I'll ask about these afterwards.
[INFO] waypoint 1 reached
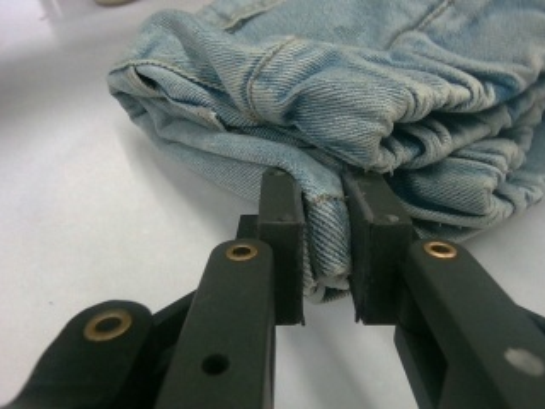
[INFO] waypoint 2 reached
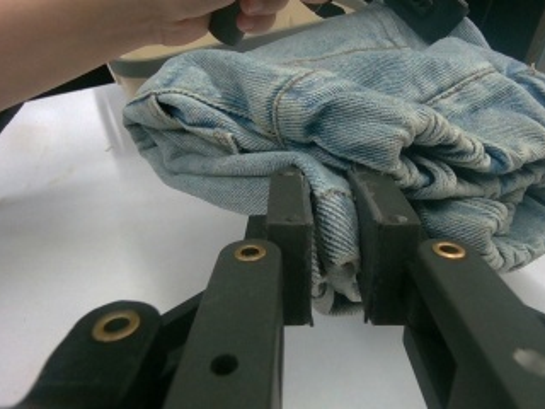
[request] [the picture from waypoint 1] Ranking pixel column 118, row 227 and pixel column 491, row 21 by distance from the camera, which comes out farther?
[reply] Pixel column 118, row 227, by depth.
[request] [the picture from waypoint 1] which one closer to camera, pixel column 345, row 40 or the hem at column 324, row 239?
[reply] The hem at column 324, row 239, I think.
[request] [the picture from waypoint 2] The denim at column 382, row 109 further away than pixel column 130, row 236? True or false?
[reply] false
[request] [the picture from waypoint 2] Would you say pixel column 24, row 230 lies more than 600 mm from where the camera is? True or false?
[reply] false
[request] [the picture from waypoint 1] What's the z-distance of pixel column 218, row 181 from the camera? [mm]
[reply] It's about 130 mm away.
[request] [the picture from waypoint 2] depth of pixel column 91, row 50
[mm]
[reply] Its depth is about 243 mm.
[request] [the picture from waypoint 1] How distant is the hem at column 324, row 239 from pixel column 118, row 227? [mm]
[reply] I get 107 mm.
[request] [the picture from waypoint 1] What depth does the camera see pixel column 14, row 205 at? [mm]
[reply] Its depth is about 182 mm.
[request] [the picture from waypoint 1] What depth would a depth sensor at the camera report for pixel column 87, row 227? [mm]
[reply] It's about 165 mm away.
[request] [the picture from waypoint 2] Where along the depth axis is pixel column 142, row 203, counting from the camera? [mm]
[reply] Depth: 318 mm.
